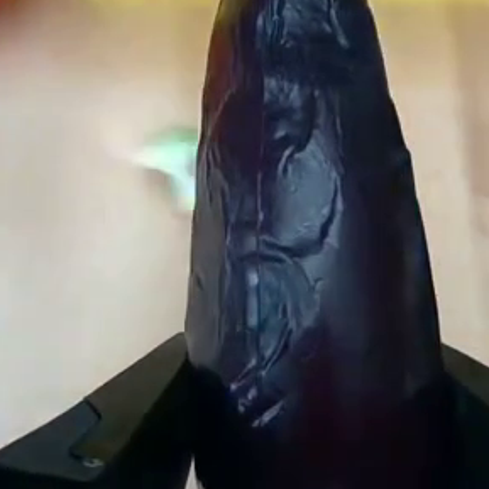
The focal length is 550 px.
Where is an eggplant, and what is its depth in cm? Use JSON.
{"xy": [310, 322], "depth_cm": 7.8}
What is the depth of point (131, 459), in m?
0.062
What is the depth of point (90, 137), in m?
0.242
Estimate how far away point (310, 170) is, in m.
0.081
